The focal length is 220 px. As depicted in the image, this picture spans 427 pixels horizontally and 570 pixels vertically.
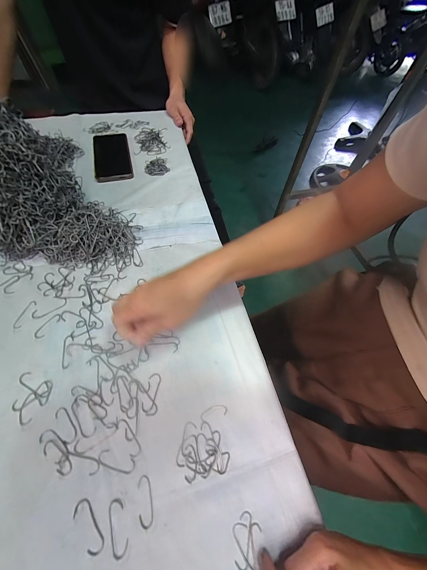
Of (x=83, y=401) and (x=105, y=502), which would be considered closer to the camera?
(x=105, y=502)

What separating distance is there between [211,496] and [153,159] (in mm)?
589

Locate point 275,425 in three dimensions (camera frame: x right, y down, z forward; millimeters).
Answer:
(74, 167, 268)

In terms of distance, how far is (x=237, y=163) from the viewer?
1851 millimetres

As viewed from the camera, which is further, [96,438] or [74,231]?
[74,231]

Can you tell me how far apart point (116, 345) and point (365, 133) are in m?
2.82

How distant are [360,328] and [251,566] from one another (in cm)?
28.2

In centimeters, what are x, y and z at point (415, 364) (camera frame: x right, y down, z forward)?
(22.8, 9.0, 25.3)

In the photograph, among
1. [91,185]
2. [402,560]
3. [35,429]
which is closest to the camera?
[402,560]

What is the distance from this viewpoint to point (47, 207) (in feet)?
1.11

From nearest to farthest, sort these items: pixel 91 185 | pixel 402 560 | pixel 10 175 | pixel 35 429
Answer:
pixel 402 560 → pixel 35 429 → pixel 10 175 → pixel 91 185

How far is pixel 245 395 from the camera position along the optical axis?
282 millimetres

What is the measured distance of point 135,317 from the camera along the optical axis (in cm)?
23.1

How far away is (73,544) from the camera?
0.21 meters

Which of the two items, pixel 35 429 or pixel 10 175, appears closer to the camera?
pixel 35 429

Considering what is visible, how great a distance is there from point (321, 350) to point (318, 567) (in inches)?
9.17

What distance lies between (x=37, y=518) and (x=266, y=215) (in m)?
1.75

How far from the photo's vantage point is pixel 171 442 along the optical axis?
25.6cm

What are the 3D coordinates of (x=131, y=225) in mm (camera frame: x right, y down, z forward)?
(-154, -111, 420)

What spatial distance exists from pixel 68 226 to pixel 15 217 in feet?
0.20

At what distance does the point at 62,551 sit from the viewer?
20.6 cm

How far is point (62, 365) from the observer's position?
289mm

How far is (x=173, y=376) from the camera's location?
29.2 cm
